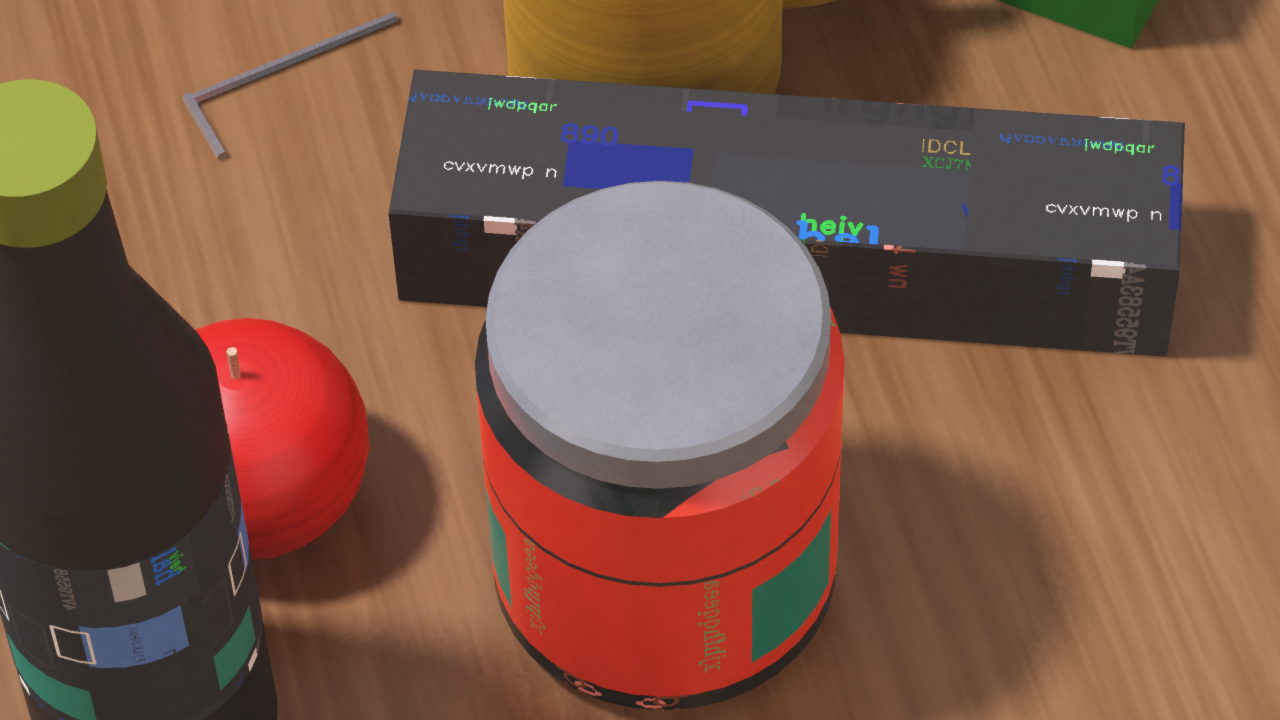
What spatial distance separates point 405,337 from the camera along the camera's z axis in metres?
1.062

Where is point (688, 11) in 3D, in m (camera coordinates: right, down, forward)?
(0.013, -0.090, 1.042)

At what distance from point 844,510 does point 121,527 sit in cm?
22.5

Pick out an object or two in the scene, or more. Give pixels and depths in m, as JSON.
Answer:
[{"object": "hex key", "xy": [270, 69], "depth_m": 1.112}, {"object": "jar", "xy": [661, 444], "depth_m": 0.904}]

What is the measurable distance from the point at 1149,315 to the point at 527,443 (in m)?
0.197

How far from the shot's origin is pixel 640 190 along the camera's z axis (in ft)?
3.103

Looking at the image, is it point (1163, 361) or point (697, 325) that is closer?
point (697, 325)

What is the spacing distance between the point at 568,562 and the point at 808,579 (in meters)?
0.065

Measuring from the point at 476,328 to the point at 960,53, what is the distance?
0.527 feet

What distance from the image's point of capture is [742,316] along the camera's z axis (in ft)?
3.033

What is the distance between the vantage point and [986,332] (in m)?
1.052

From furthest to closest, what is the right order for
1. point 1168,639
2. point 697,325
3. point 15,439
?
1. point 1168,639
2. point 697,325
3. point 15,439

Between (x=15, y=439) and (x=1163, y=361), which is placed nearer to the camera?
(x=15, y=439)

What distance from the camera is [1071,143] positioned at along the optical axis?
104.4cm

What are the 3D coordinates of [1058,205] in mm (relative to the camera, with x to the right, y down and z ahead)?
(108, -40, 1033)

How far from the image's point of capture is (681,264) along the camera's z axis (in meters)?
0.933

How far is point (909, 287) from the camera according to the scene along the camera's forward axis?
3.410 feet

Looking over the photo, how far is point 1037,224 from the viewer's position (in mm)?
1030
